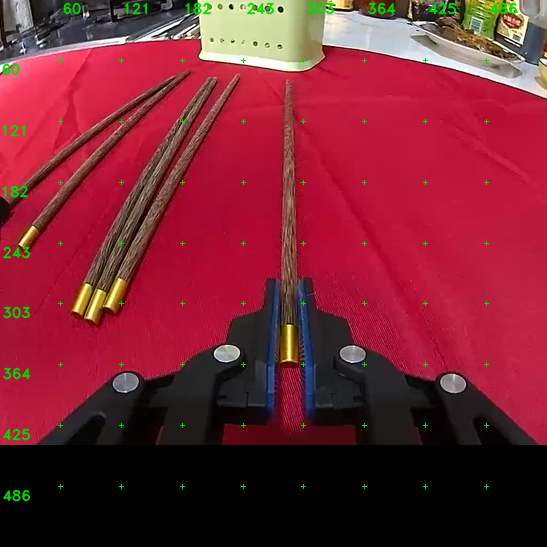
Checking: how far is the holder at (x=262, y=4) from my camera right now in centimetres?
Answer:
27.4 centimeters
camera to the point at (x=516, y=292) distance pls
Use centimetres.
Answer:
13.1 centimeters
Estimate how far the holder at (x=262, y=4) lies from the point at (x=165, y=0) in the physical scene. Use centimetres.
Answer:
48.2 centimeters
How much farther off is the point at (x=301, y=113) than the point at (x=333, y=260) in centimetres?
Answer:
9.7 centimeters
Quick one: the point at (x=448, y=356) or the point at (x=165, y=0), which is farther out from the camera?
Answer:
the point at (x=165, y=0)
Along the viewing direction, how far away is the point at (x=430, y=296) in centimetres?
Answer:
13.3 centimeters
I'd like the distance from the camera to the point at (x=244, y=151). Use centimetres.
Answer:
21.0 centimeters
